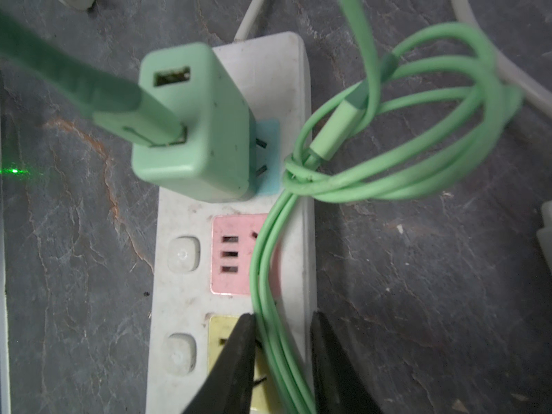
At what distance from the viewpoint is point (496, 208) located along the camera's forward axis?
0.107m

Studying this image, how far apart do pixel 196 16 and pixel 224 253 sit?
0.164m

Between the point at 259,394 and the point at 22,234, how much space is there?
0.712 ft

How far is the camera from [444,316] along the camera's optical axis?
0.357 feet

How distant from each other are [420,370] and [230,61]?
0.170 meters

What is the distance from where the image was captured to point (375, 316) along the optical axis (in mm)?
117

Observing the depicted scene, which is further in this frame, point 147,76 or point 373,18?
point 373,18

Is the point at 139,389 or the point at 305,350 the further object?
the point at 139,389

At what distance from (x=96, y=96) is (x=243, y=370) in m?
0.083

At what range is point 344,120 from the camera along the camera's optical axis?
7.8 centimetres

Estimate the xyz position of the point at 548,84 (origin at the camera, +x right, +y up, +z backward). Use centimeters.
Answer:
(13.2, 5.6, -10.6)

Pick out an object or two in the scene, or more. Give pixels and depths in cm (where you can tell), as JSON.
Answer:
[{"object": "white power strip", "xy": [180, 215], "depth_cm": 11.7}, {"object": "green charger plug", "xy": [191, 121], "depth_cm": 6.6}, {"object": "green cable", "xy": [263, 286]}]

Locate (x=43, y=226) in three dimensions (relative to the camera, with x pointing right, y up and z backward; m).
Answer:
(-0.177, -0.014, -0.183)

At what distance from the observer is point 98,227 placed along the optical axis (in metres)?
0.169

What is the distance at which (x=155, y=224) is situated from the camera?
0.515ft

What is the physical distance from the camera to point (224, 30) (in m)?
0.158

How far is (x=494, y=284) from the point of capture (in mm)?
105

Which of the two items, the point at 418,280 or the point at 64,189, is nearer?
the point at 418,280
